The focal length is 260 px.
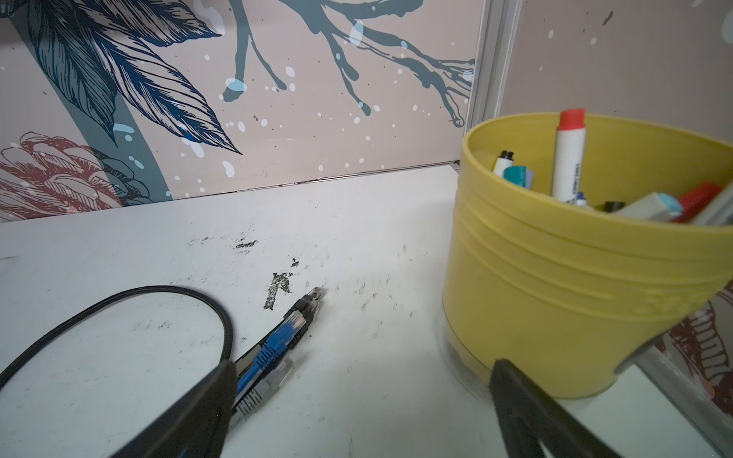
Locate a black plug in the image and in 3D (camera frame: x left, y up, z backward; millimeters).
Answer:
(309, 302), at (52, -68, -242)

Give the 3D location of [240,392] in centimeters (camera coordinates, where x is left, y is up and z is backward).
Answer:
(8.5, -10.8, -17.6)

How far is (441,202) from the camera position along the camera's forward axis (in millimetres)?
376

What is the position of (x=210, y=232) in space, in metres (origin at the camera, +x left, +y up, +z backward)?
(0.213, -0.010, -0.356)

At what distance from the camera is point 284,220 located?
0.366m

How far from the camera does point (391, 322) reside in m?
0.233

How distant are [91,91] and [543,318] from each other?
0.599 metres

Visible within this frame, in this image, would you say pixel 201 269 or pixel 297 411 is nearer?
pixel 297 411

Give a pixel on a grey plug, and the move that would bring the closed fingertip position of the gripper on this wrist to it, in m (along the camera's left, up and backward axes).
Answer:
[254, 396], offset (0.076, -0.061, -0.084)

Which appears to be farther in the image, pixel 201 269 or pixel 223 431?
pixel 201 269

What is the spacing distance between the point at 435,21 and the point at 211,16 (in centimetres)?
32.3

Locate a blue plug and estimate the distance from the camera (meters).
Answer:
[278, 341], 0.192 meters

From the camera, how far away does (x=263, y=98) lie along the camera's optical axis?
0.420m

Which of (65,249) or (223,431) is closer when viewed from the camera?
(223,431)

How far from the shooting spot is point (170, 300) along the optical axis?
0.267 metres

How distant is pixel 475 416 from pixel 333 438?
97 mm

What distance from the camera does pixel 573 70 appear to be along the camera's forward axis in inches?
11.40

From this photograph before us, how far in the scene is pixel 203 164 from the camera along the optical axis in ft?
1.495

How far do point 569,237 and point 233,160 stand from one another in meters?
0.492

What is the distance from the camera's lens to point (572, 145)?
11.7 centimetres
